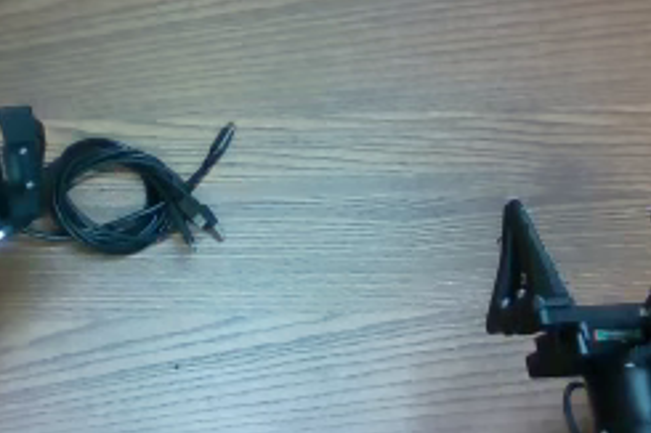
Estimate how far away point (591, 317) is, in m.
0.679
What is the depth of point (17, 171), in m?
0.710
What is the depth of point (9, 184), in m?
0.714
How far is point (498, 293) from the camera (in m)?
0.734
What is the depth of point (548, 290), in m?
0.684
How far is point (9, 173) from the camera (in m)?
0.712
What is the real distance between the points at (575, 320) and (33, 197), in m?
0.315
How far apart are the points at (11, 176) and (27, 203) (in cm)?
1.8
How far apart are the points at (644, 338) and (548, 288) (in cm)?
5.9
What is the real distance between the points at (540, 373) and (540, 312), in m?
0.059
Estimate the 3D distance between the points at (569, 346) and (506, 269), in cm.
7.1
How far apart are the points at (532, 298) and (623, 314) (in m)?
0.053
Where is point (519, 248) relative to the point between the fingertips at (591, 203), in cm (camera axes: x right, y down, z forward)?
-4.8, 2.7, -1.2
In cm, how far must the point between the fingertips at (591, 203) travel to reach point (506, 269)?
7.0
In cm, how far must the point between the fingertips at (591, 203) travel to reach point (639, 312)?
8.6
